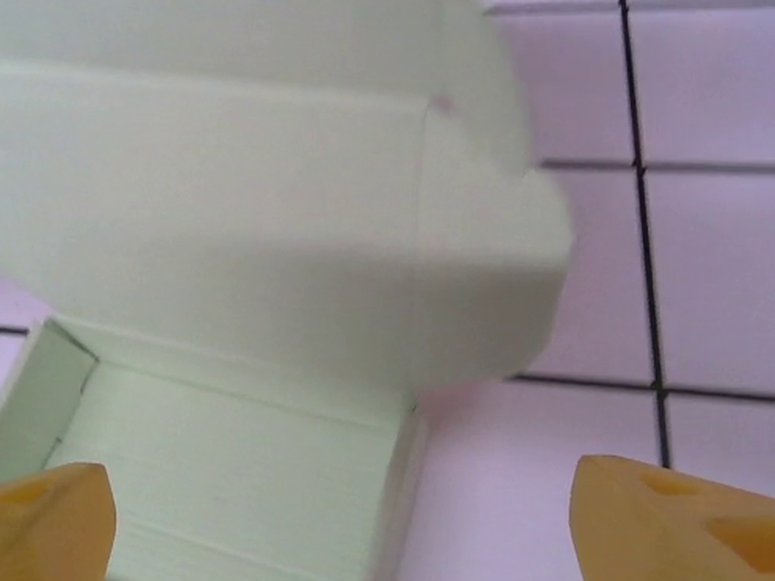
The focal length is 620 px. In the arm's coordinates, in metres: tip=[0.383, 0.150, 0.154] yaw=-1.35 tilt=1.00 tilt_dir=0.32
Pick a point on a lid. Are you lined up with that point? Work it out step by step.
Lid: at (195, 143)
Where the gripper would land if lowered straight down: (403, 568)
Gap right in the picture ≈ -0.039 m
Gap up in the picture ≈ 0.094 m
Picture right, in the arm's axes = (cos(yaw), sin(yaw)) = (cos(-1.35), sin(-1.35)) = (0.219, -0.976)
Picture up, in the arm's axes = (-sin(yaw), cos(yaw)) = (0.976, 0.219)
Move = gap right × picture right + gap up × picture up = -0.039 × (0.219, -0.976) + 0.094 × (0.976, 0.219) = (0.083, 0.059) m
New position = tip + move = (0.383, 0.150) + (0.083, 0.059) = (0.466, 0.209) m
Distance to move = √(0.083² + 0.059²) = 0.102 m
Lined up (within 0.02 m)? 0.102 ≥ 0.02, so no
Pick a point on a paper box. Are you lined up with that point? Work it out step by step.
Paper box: at (251, 162)
Where the gripper would land if lowered straight down: (403, 568)
Gap right in the picture ≈ -0.025 m
Gap up in the picture ≈ 0.089 m
Picture right, in the arm's axes = (cos(yaw), sin(yaw)) = (cos(-1.35), sin(-1.35)) = (0.219, -0.976)
Picture up, in the arm's axes = (-sin(yaw), cos(yaw)) = (0.976, 0.219)
Move = gap right × picture right + gap up × picture up = -0.025 × (0.219, -0.976) + 0.089 × (0.976, 0.219) = (0.081, 0.044) m
New position = tip + move = (0.383, 0.150) + (0.081, 0.044) = (0.464, 0.194) m
Distance to move = √(0.081² + 0.044²) = 0.092 m
Lined up (within 0.02 m)? 0.092 ≥ 0.02, so no
